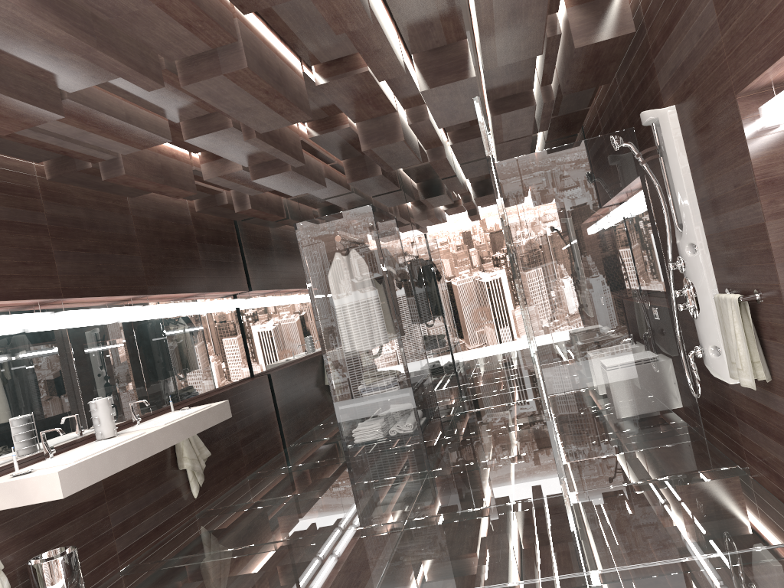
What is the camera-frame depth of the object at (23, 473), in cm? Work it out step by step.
Opposite edges: (11, 475), (32, 469)
Actual size parallel to the image plane ~ 11.3 cm
Size in the image = sqrt((32 - 11)**2 + (475 - 469)**2) = 22 px
Focal length ~ 680 px
Depth = focal length * actual size / size in the image = 680 * 11.3 / 22 = 349.3 cm
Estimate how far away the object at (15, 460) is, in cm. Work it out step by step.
Opposite edges: (13, 449), (17, 474)
Actual size parallel to the image plane ~ 12.8 cm
Size in the image = sqrt((17 - 13)**2 + (474 - 449)**2) = 25 px
Depth = focal length * actual size / size in the image = 680 * 12.8 / 25 = 348.2 cm
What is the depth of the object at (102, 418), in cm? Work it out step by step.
Opposite edges: (100, 397), (108, 438)
Actual size parallel to the image plane ~ 26.3 cm
Size in the image = sqrt((108 - 100)**2 + (438 - 397)**2) = 42 px
Depth = focal length * actual size / size in the image = 680 * 26.3 / 42 = 425.8 cm
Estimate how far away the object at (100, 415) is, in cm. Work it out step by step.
Opposite edges: (99, 397), (108, 438)
Actual size parallel to the image plane ~ 26.5 cm
Size in the image = sqrt((108 - 99)**2 + (438 - 397)**2) = 42 px
Depth = focal length * actual size / size in the image = 680 * 26.5 / 42 = 429.0 cm
